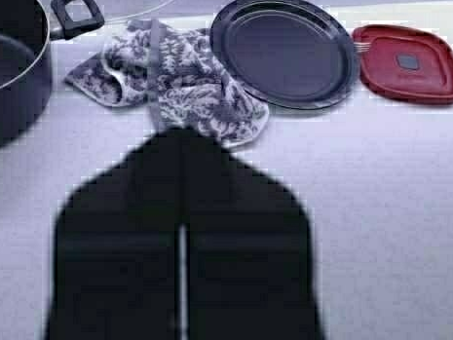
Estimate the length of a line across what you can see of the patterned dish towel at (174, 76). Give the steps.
Physical size: about 22.5 cm
Edges: (106, 43), (266, 121)
Size in pixels = sqrt((266 - 106)^2 + (121 - 43)^2) = 178 px
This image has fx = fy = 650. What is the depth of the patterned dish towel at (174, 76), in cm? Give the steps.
Depth = focal length * physical size / size in pixels = 650 * 22.5 / 178 = 82.2 cm
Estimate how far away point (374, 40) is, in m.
0.955
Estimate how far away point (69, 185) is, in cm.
72.4
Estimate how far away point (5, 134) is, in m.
0.737
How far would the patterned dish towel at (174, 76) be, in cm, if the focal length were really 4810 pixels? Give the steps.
Depth = focal length * physical size / size in pixels = 4810 * 22.5 / 178 = 608.0 cm
